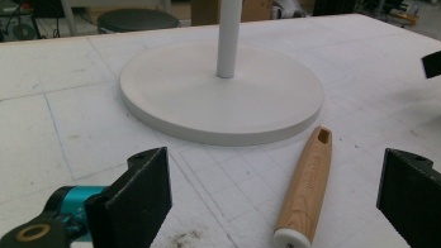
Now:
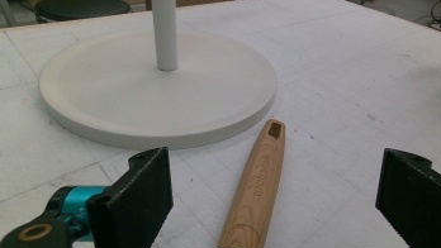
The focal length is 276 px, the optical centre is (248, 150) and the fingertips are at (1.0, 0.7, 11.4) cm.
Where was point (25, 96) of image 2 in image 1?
[107, 92]
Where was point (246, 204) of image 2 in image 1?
[301, 194]
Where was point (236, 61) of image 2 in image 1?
[286, 73]
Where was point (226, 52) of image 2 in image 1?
[277, 65]
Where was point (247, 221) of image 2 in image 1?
[302, 208]
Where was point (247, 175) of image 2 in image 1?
[300, 171]
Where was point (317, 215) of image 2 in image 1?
[361, 214]
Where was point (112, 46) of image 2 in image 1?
[176, 54]
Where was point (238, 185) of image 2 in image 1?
[289, 180]
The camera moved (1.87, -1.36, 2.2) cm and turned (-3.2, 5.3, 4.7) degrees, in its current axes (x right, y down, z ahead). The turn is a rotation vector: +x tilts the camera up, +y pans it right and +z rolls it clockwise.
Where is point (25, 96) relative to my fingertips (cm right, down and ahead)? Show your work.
Match in image 1: (107, 92)
Lens distortion: small
With the camera's turn undone = (107, 92) rotated by (3.2, -5.3, -4.7) degrees = (66, 86)
Disparity in x = 66 - 25 = 41 px
Pixels from centre = 66 - 248 = -182 px
Depth = (focal length · move right - pixels from centre · move ahead) / disparity = (276 · 1.87 - (-182) · 2.2) / 41 = (516.12 - (-400.4)) / 41 = 916.52 / 41 = 22.4 cm
Right of the camera ≈ -18.3 cm
Down from the camera ≈ -4.4 cm
Offset = (right, down, depth) - fingertips = (-18.3, -4.4, 22.4) - (1.0, 0.7, 11.4) = (-19.3, -5.1, 11.0) cm
If I closed now, would that point be between the fingertips? no
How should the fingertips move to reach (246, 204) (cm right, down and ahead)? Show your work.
Match in image 1: (301, 194)
Lens distortion: small
With the camera's turn undone = (301, 194) rotated by (3.2, -5.3, -4.7) degrees = (277, 174)
Disparity in x = 277 - 246 = 31 px
Pixels from centre = 277 - 248 = 29 px
Depth = (focal length · move right - pixels from centre · move ahead) / disparity = (276 · 1.87 - 29 · 2.2) / 31 = (516.12 - 63.8) / 31 = 452.32 / 31 = 14.6 cm
Right of the camera = (x - centre x) · depth / focal length = (246 - 248) · 14.6 / 276 = -0.1 cm
Down from the camera = (y - centre y) · depth / focal length = (204 - 150) · 14.6 / 276 = 2.9 cm
Offset = (right, down, depth) - fingertips = (-0.1, 2.9, 14.6) - (1.0, 0.7, 11.4) = (-1.1, 2.2, 3.2) cm
If I closed now, would that point be between the fingertips? no
